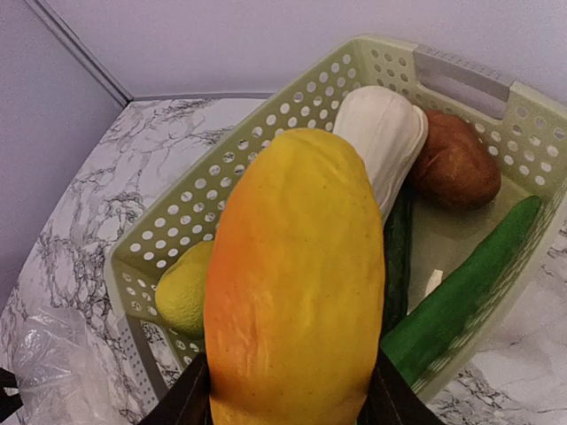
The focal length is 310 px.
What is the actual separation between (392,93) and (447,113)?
0.268 feet

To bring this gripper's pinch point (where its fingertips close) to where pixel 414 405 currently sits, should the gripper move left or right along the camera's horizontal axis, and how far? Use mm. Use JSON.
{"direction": "right", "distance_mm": 32}

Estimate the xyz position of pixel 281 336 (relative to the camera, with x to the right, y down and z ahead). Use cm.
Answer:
(0.1, 2.9, 6.6)

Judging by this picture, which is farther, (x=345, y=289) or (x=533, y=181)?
(x=533, y=181)

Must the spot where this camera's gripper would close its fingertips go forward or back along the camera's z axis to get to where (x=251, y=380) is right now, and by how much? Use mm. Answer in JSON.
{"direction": "back", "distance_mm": 27}

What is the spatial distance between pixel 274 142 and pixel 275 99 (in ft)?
0.496

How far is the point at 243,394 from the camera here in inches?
2.64

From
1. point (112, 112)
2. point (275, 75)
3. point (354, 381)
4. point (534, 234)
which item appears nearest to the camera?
point (354, 381)

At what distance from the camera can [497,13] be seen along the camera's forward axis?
15.6cm

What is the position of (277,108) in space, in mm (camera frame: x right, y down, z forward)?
(1, -80, 233)

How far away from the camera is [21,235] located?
1.737 ft

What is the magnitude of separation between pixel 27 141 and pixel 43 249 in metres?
0.251

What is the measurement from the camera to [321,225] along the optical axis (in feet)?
0.250

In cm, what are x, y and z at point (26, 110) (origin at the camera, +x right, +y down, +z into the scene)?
(-54.2, -21.7, 48.2)

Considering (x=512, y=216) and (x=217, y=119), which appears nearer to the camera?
(x=512, y=216)

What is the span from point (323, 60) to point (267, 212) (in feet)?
0.662

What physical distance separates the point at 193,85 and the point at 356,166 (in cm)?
46.9

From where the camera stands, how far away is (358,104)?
16.9 cm

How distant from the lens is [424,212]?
0.213m

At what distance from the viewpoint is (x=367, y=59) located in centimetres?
24.3

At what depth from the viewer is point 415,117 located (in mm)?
159

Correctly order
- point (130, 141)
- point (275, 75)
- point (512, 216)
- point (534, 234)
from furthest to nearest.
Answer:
point (130, 141), point (275, 75), point (512, 216), point (534, 234)

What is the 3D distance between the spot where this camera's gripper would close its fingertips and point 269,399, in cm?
2.9

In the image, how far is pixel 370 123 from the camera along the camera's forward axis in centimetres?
16.2

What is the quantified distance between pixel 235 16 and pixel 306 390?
363mm

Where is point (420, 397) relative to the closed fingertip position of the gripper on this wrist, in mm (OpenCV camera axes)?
(55, 21, 1)

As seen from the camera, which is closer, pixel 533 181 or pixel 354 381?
pixel 354 381
